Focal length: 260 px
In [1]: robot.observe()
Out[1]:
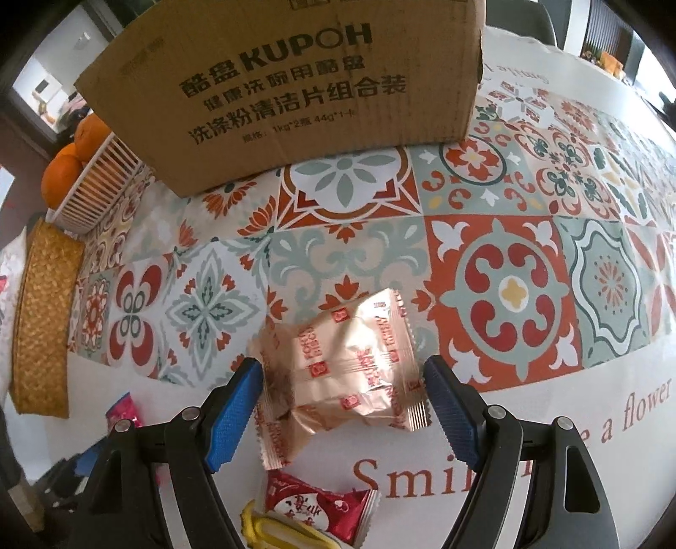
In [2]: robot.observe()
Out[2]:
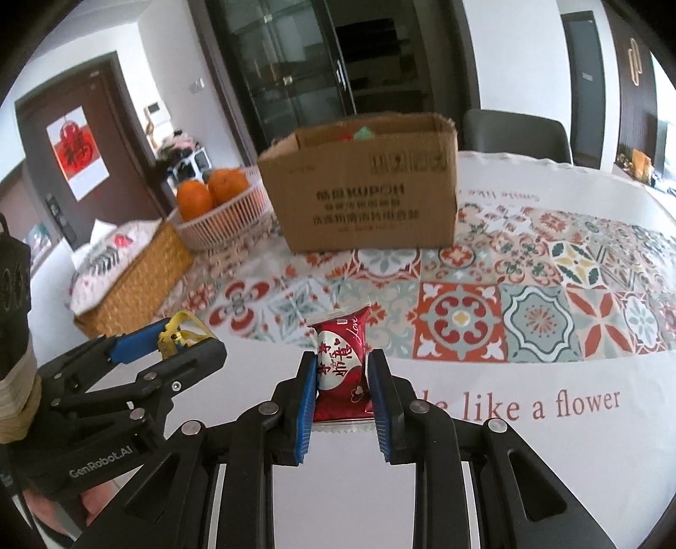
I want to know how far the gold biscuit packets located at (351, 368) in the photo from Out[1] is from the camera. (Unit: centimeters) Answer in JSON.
{"result_cm": 9.9}
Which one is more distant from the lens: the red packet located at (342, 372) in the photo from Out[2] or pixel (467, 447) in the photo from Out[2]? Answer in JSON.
{"result": "red packet located at (342, 372) in the photo from Out[2]"}
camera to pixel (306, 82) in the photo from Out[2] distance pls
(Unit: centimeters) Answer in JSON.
{"result_cm": 120.3}
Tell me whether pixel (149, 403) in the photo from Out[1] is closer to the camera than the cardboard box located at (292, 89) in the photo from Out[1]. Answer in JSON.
{"result": false}
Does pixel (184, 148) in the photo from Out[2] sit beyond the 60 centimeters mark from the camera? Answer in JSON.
{"result": true}
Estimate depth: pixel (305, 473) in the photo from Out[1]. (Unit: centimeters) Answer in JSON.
{"result_cm": 11.3}
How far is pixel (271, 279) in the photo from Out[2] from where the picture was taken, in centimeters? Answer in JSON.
{"result_cm": 35.5}
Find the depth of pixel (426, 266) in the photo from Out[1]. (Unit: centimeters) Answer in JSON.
{"result_cm": 13.4}
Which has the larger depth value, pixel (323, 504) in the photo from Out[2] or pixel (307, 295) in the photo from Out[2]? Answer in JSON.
{"result": "pixel (307, 295) in the photo from Out[2]"}
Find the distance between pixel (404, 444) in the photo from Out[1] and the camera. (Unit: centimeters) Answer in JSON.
{"result_cm": 11.0}
